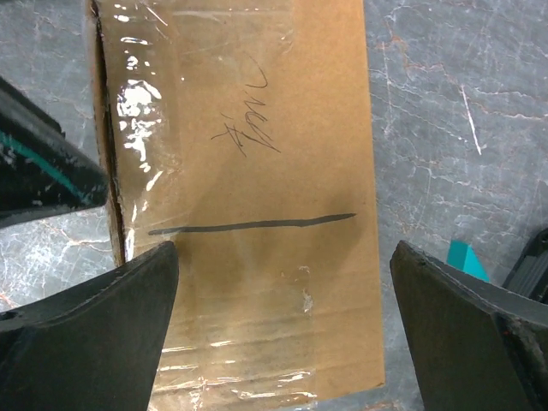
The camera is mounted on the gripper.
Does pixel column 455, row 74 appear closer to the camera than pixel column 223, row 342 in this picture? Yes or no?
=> No.
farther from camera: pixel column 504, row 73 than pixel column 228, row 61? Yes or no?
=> Yes.
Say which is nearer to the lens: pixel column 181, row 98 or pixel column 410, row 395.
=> Pixel column 181, row 98.
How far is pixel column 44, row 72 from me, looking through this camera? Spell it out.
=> Twenty-eight centimetres.
